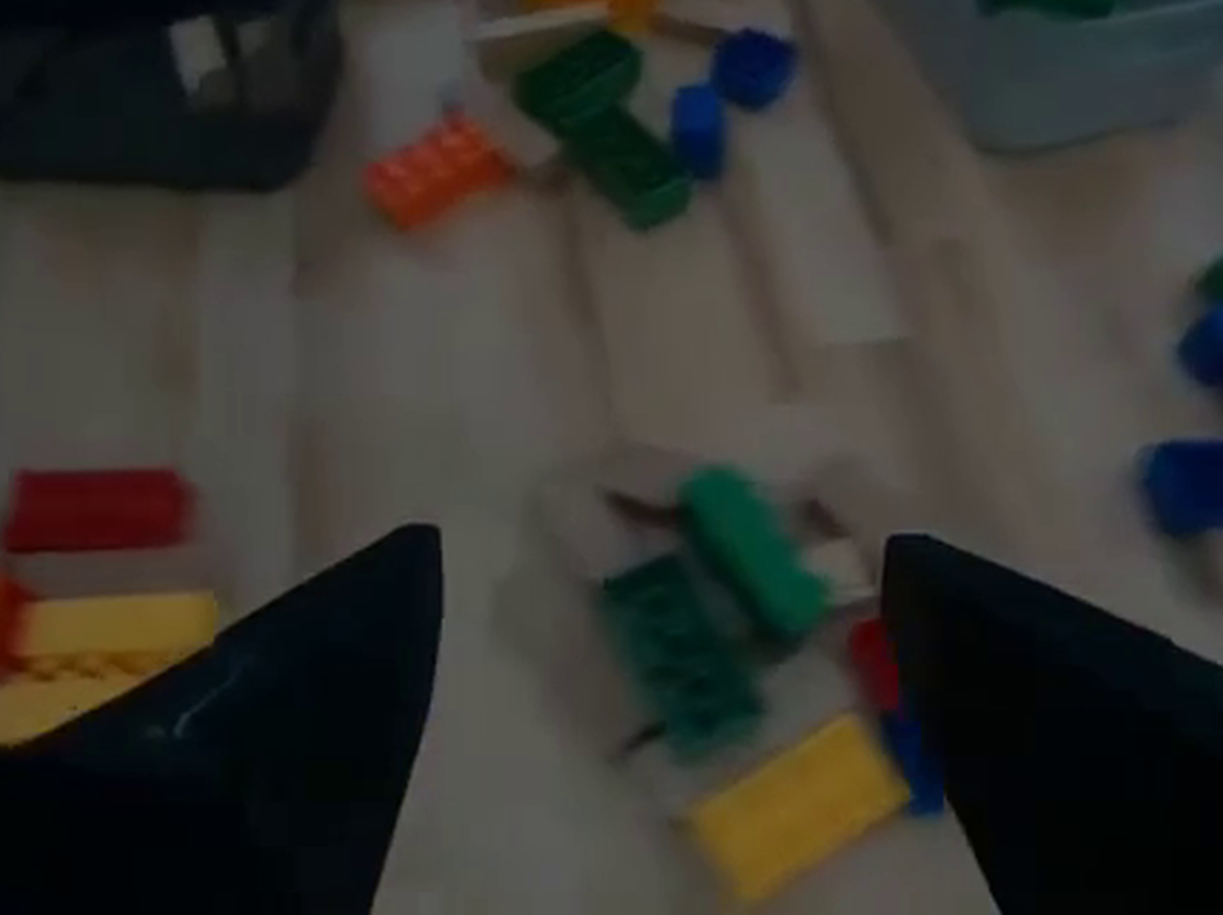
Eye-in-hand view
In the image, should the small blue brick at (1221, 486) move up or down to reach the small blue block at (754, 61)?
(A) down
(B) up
(B) up
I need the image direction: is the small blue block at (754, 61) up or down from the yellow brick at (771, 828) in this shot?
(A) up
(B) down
(A) up
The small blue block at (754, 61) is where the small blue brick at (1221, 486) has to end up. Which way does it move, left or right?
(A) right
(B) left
(B) left
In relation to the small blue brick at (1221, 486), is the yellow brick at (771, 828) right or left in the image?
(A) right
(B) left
(B) left
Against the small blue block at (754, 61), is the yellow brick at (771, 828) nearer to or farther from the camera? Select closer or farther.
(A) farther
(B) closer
(B) closer
